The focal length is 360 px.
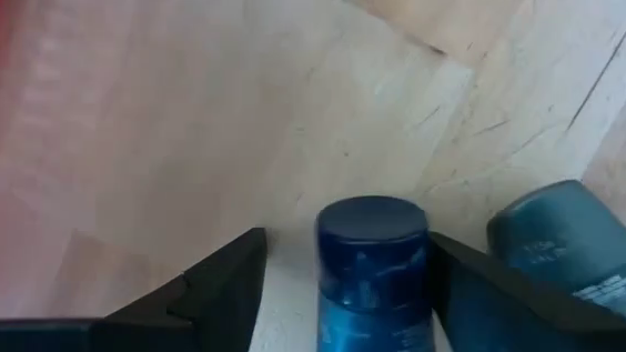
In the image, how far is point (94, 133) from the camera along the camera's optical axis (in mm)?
101

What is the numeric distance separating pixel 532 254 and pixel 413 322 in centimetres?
3.5

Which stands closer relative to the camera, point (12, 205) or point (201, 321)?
point (201, 321)

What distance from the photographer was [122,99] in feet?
0.328

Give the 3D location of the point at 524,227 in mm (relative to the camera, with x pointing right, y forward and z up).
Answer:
(54, 92, -13)

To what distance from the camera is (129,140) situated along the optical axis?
0.102 metres

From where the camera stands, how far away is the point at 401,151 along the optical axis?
4.19 inches

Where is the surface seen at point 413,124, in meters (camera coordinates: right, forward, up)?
(0.029, 0.105, 0.015)

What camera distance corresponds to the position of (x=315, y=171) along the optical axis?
0.348ft

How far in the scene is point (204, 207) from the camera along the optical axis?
106mm

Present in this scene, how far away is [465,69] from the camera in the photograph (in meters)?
0.104

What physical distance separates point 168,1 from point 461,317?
11.0 cm

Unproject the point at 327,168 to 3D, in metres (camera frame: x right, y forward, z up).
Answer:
(0.004, 0.106, 0.002)

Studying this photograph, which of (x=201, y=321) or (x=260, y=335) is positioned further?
(x=260, y=335)

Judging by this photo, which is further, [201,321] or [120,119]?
[120,119]

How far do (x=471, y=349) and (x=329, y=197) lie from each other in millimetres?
53

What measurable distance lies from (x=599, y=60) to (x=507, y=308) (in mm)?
85

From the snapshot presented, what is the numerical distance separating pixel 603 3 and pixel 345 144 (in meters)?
0.084

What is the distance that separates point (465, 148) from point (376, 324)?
5.8 cm

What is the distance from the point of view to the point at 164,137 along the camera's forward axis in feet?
0.335

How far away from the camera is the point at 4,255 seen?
0.105m
